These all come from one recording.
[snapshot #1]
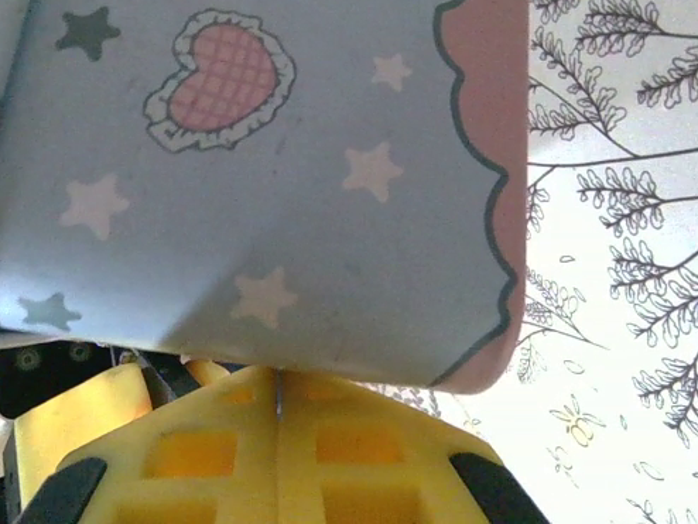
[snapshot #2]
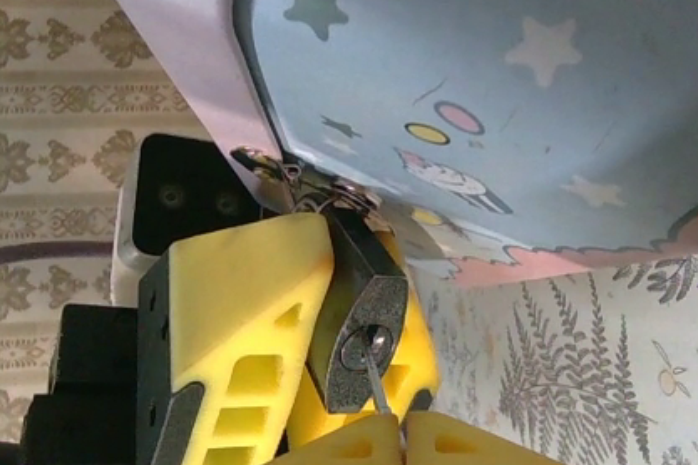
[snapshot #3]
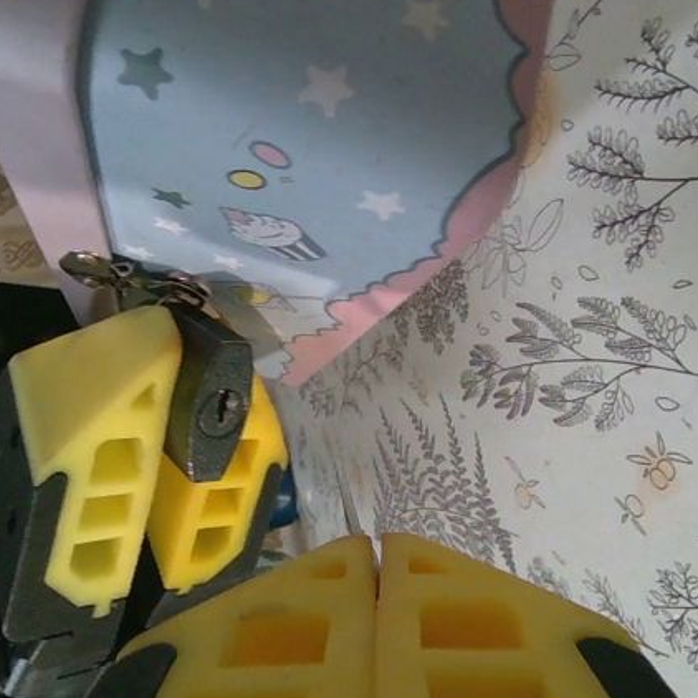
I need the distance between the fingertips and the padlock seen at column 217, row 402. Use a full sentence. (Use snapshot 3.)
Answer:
The padlock seen at column 217, row 402 lies roughly 5.6cm from the fingertips.
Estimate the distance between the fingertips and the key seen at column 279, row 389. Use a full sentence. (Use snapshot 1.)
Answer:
The gap between the jaw tips and the key seen at column 279, row 389 is about 1.4cm.
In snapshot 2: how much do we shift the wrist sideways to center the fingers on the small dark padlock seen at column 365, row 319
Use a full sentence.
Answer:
For the fingers to line up with the small dark padlock seen at column 365, row 319, the hand should shift 0.6cm left.
